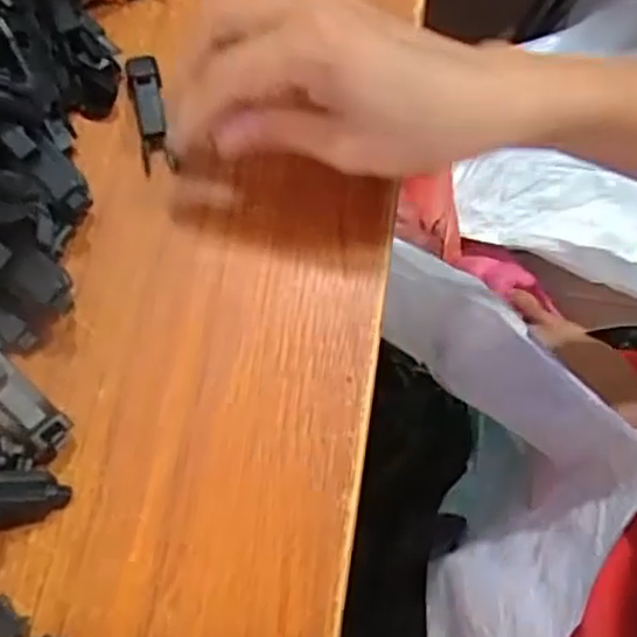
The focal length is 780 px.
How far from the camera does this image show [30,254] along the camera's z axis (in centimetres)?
29.9

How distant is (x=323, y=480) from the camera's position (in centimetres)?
29.6

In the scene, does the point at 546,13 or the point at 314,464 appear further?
the point at 546,13

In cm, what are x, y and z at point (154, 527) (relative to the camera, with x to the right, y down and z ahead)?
(-5.8, 7.4, 28.9)

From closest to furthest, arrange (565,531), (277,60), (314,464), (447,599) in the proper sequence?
(277,60)
(314,464)
(565,531)
(447,599)

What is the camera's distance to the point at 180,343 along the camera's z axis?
12.35 inches

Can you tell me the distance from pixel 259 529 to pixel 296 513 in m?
0.014

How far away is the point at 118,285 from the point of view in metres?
0.323

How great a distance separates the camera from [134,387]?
307 mm

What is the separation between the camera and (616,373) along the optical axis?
1.588 ft

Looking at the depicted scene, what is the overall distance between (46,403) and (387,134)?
0.160m

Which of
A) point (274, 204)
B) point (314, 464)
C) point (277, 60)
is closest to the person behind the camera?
point (277, 60)

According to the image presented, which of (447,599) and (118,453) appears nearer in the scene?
(118,453)

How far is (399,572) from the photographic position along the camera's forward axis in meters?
0.578

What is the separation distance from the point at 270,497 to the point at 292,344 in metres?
0.058

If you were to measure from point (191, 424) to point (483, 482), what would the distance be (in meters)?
0.353

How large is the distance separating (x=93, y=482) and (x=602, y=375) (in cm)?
32.1

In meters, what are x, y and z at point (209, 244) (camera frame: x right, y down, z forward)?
(-0.045, -0.031, 0.327)

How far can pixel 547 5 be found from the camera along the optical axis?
2.820ft

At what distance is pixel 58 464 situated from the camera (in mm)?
296

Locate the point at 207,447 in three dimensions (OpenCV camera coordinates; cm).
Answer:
(-4.1, 4.8, 29.9)

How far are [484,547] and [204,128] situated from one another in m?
0.325

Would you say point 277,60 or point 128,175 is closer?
point 277,60
